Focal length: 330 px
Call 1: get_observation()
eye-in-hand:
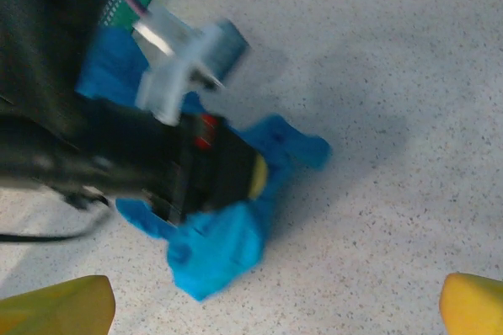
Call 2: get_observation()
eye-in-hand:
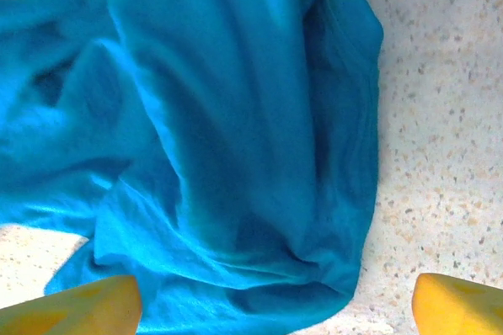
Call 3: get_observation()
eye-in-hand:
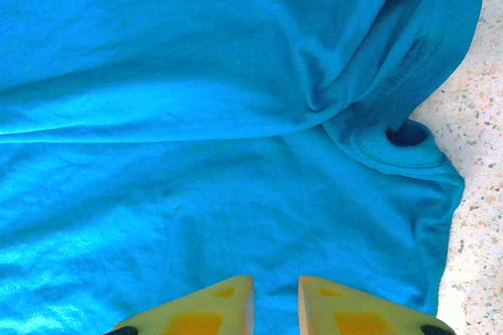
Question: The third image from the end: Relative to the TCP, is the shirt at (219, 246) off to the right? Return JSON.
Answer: {"answer": false}

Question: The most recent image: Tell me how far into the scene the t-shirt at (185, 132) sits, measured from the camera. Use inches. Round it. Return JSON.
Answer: {"answer_in": 9}

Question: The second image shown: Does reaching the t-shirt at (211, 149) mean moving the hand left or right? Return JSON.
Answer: {"answer": "left"}

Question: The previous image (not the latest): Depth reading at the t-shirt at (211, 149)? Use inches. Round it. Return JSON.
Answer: {"answer_in": 6}

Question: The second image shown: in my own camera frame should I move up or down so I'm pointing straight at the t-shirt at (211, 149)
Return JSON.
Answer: {"answer": "up"}

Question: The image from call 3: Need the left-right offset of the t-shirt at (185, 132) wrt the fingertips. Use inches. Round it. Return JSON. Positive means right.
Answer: {"right_in": -2}

